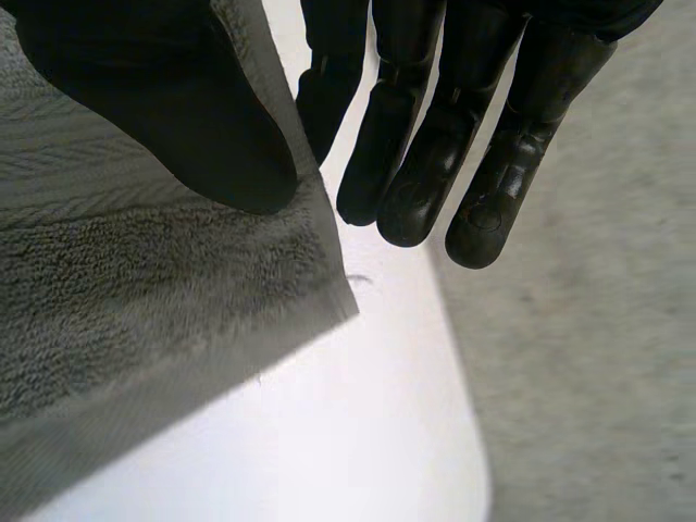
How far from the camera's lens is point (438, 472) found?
1.606 feet

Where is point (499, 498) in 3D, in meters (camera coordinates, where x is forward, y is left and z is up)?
(0.581, -0.213, -0.330)

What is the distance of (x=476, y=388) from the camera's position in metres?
0.582

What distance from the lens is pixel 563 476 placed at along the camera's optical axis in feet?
1.781

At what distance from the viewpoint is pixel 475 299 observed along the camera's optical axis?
570 millimetres

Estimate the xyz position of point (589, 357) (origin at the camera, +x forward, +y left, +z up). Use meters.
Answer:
(0.515, -0.298, -0.121)

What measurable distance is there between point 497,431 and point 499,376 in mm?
77

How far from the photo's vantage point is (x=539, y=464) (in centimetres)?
55.5

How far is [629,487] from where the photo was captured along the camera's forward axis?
1.676 ft

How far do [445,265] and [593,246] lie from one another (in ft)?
0.583

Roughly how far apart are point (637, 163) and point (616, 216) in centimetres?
6.2

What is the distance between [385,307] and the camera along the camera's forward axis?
46.9cm

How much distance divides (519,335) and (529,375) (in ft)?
0.176

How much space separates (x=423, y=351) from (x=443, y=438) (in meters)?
0.107

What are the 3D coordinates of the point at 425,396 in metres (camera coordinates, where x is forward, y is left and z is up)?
(0.501, -0.095, -0.163)

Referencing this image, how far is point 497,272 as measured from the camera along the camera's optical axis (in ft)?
1.816

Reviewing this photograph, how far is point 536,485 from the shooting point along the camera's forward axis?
1.835 feet

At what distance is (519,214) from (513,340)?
0.534 feet
